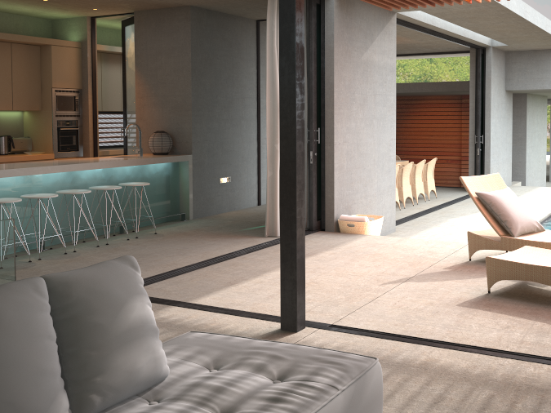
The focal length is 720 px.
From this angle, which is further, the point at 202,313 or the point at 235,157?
the point at 235,157

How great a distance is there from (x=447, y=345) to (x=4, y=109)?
7.56 metres

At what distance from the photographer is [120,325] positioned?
260 centimetres

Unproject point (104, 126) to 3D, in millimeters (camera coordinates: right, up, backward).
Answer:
(-2973, 1395, -12401)

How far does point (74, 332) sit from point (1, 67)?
8.27m

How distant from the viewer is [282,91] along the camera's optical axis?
15.2 feet

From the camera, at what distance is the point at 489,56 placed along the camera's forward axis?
51.9 ft

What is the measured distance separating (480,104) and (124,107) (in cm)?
840

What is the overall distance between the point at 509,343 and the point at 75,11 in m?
7.97

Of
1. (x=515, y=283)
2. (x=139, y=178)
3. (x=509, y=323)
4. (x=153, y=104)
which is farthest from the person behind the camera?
(x=153, y=104)

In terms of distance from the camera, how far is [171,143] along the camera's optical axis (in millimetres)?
9944

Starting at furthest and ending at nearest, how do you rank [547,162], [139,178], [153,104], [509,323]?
[547,162] → [153,104] → [139,178] → [509,323]

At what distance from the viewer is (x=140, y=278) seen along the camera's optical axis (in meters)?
2.80

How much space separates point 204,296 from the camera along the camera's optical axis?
5.80 metres

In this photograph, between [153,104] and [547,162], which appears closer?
[153,104]

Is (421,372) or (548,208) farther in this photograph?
(548,208)

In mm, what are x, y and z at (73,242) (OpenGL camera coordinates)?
(-2307, -403, -8260)

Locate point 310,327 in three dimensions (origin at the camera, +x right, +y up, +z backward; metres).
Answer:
(0.23, -0.80, -4.88)

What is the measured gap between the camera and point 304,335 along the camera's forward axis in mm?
4718

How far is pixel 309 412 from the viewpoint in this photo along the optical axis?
2.51 metres

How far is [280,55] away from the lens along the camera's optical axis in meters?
4.60

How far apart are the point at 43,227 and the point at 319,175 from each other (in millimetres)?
3369

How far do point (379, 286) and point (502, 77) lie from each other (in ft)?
39.8
